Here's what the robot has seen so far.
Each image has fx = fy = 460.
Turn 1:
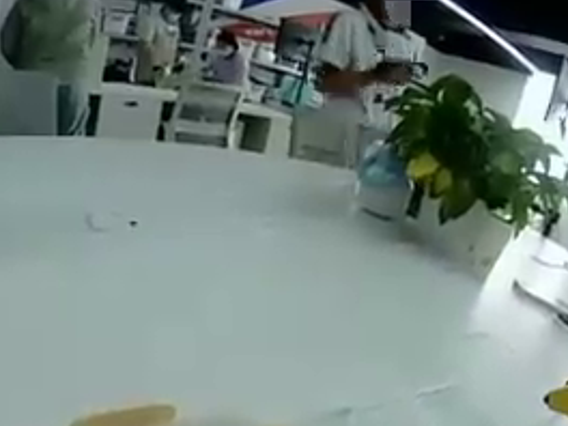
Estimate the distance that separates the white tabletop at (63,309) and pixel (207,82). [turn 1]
3.009 m
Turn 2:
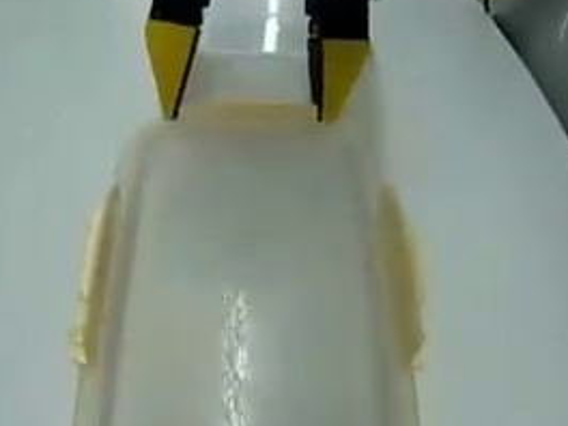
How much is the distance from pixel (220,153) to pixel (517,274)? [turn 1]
0.783 m
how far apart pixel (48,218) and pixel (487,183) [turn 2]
0.206 m
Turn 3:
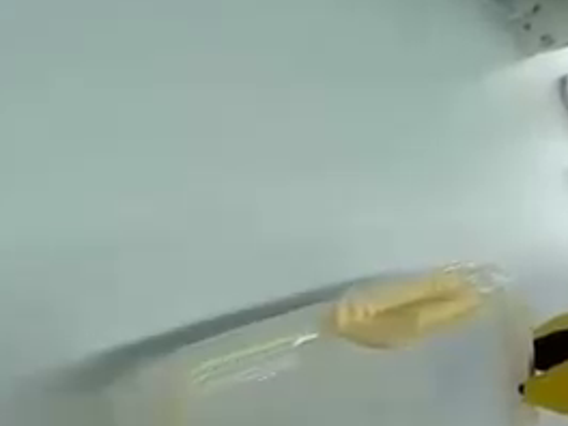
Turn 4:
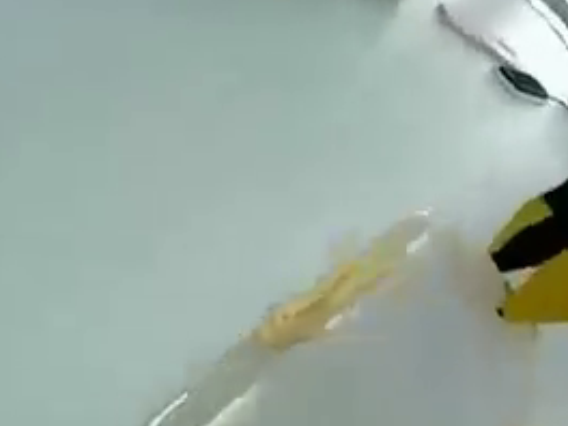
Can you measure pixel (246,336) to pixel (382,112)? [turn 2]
0.145 m
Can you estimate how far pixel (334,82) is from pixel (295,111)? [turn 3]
0.040 m
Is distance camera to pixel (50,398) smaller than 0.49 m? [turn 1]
Yes
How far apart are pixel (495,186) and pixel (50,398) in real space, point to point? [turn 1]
0.752 m
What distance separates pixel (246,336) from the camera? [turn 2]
0.153 m
